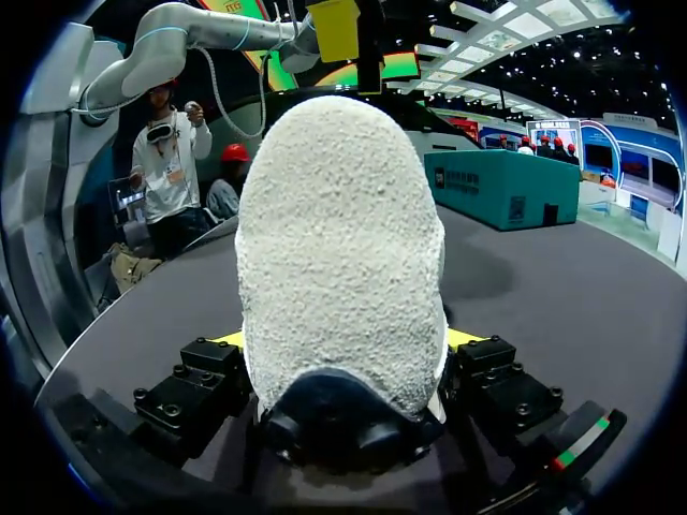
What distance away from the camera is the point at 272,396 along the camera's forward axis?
50mm

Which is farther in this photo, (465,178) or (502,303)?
(465,178)

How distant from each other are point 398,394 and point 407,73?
259.81 inches

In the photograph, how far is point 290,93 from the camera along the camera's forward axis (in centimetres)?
214.7

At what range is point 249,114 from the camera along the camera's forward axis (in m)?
2.147

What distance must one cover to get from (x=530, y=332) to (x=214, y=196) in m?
1.844

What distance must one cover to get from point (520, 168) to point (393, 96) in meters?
2.549

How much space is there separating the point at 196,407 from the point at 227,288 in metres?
0.218

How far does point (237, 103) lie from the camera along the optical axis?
6.911 feet

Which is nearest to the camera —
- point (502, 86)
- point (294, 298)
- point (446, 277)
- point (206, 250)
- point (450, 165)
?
point (294, 298)

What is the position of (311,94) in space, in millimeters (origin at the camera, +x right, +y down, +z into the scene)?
(-419, -1730, 2156)

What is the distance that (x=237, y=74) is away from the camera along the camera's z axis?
2.400 metres

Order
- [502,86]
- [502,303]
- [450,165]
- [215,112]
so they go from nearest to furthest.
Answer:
[502,303] → [450,165] → [215,112] → [502,86]

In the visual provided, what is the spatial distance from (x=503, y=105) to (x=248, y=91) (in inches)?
250.01

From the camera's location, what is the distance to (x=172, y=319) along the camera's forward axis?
172 millimetres

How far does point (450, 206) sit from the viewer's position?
511 mm

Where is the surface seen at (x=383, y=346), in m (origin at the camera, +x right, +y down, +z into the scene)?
(0.008, 0.023, 0.049)

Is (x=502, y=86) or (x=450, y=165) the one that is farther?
(x=502, y=86)

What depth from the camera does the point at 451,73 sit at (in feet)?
14.142

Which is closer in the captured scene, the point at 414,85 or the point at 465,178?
the point at 465,178

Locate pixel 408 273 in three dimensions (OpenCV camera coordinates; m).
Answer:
(0.014, 0.006, 0.051)

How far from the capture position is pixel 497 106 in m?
4.488

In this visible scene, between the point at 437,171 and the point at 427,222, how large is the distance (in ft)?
1.885
